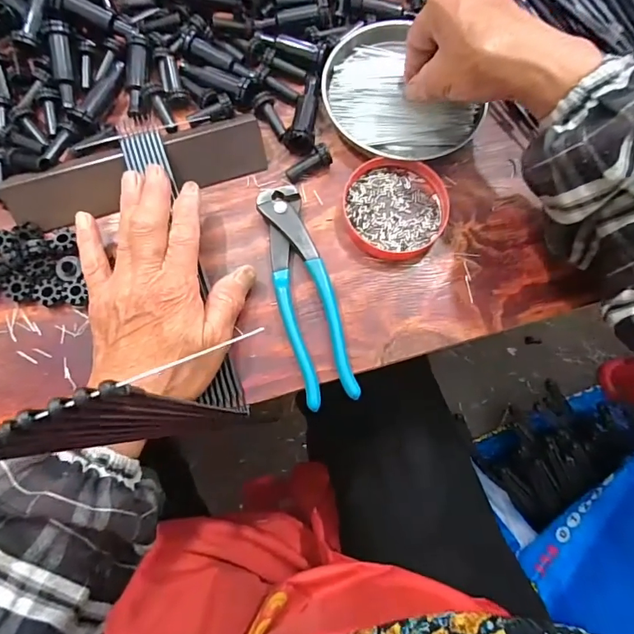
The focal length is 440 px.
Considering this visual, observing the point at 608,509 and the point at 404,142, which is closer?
the point at 404,142

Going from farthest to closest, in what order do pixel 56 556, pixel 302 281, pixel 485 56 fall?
pixel 302 281, pixel 485 56, pixel 56 556

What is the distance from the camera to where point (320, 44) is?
0.360 metres

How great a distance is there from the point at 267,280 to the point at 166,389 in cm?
10.8

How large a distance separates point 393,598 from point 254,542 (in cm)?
17.9

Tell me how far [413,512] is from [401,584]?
0.062 meters

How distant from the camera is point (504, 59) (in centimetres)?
25.6

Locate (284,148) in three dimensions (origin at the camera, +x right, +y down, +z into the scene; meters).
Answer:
(-0.027, -0.139, 0.355)

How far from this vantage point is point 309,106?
35.0 centimetres

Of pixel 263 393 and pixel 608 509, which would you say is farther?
pixel 608 509

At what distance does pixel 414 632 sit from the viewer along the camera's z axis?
0.271 metres

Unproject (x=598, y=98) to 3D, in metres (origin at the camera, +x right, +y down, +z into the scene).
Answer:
(0.151, -0.118, 0.229)

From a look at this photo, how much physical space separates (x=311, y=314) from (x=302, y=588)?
29.9 cm

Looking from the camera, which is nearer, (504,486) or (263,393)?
(263,393)

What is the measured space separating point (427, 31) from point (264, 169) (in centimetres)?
15.3

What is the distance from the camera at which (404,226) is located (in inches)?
13.27

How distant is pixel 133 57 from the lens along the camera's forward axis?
35.3 cm

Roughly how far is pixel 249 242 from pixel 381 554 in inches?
13.01

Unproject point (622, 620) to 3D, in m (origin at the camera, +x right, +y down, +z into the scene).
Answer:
(0.482, 0.477, 0.699)

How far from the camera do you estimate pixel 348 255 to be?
13.20 inches

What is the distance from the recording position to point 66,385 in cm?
31.0

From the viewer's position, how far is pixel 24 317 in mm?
320

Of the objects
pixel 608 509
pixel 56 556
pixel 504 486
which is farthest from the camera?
pixel 504 486
